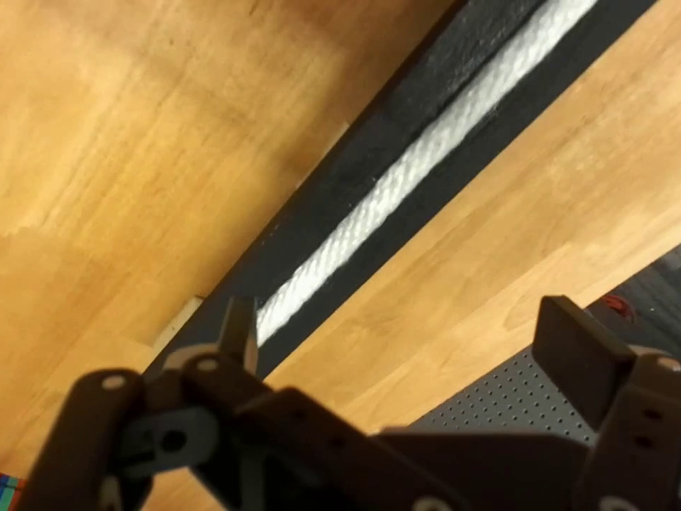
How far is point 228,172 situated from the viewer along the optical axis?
32.1cm

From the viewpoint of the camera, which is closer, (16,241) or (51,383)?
(16,241)

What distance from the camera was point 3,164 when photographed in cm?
29.7

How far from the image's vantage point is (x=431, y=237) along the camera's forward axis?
372 millimetres

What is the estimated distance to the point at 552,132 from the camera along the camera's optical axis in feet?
1.096

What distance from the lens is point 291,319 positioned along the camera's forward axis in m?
0.324

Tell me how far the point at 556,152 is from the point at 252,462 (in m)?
0.310

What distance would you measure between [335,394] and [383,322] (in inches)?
3.75

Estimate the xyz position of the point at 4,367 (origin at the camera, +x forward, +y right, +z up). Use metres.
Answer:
(0.398, -0.269, -0.090)

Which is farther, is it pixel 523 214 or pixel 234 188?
pixel 523 214

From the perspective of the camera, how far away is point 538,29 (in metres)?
0.237

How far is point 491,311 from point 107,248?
29.5 cm

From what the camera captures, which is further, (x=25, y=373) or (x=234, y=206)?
(x=25, y=373)

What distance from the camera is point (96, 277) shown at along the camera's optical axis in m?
0.357

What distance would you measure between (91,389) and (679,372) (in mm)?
125

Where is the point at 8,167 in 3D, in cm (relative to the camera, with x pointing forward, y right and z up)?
(29.9, -20.0, 5.3)

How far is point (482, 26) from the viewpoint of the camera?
233mm

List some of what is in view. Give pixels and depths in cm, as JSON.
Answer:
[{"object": "black bar", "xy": [306, 219], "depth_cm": 28.0}]
